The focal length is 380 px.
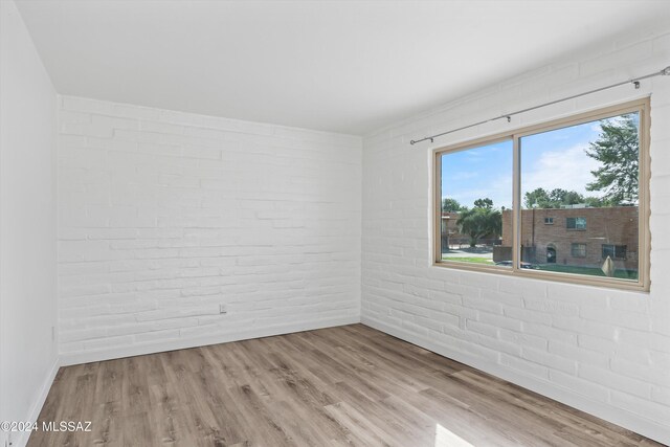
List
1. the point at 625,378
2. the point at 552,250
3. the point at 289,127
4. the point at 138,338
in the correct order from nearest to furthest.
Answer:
the point at 625,378 → the point at 552,250 → the point at 138,338 → the point at 289,127

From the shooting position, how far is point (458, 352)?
346cm

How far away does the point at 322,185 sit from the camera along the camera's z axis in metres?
4.69

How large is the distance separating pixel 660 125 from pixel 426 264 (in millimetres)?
2161

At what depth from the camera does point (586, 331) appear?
2.51 meters

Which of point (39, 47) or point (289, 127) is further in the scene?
point (289, 127)

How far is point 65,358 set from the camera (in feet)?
10.9

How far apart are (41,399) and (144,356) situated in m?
1.07

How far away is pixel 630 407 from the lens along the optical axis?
2293 millimetres

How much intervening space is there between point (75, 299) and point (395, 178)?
3.36m

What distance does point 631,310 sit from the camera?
2297mm

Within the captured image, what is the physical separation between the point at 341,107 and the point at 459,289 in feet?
6.70

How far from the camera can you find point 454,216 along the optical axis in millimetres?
3799

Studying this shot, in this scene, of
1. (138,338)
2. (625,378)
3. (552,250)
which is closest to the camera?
(625,378)

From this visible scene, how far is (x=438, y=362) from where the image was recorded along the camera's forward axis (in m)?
3.45

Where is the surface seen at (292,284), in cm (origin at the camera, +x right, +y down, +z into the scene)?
(-50, 71, 449)

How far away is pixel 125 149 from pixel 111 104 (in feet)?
1.39

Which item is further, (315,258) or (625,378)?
(315,258)

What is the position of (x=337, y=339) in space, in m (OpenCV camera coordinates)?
(0.03, 1.27, 4.16)

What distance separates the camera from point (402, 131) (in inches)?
166

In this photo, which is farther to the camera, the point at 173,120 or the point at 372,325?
the point at 372,325

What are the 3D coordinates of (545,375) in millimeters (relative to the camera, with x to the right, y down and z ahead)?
(1516, 1091, 2742)

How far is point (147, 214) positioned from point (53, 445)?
2.07 m
